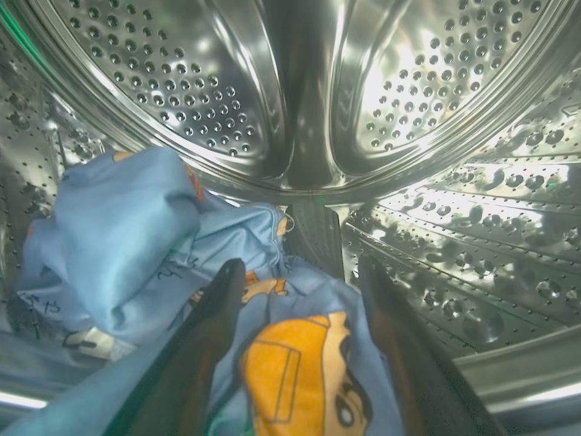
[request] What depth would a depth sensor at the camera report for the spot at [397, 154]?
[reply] The spot at [397, 154] sits about 34.9 cm away.
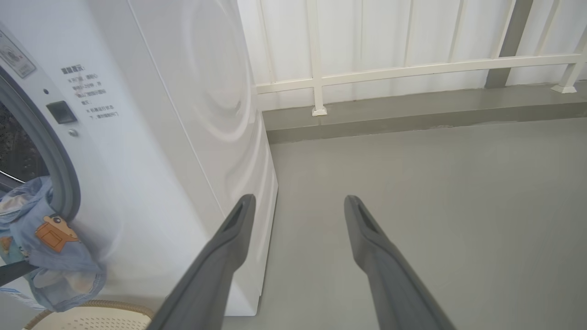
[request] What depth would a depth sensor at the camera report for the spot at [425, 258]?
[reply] The spot at [425, 258] sits about 52.3 cm away.
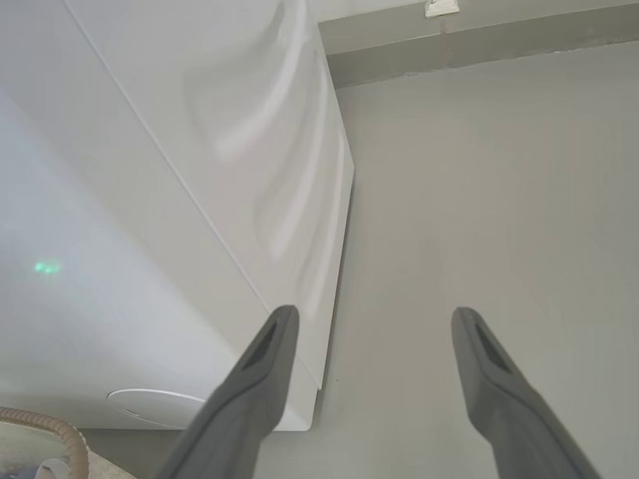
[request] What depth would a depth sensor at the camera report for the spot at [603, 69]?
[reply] The spot at [603, 69] sits about 72.2 cm away.
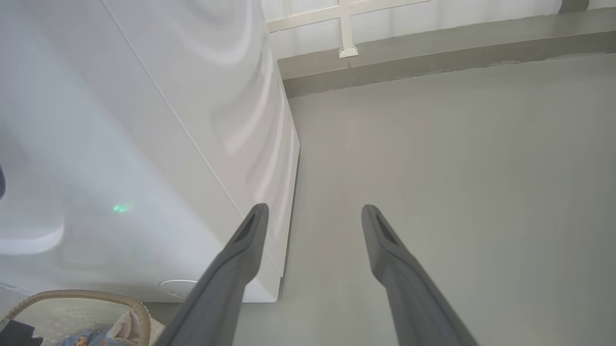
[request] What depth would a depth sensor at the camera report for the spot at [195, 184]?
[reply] The spot at [195, 184] sits about 21.7 cm away.
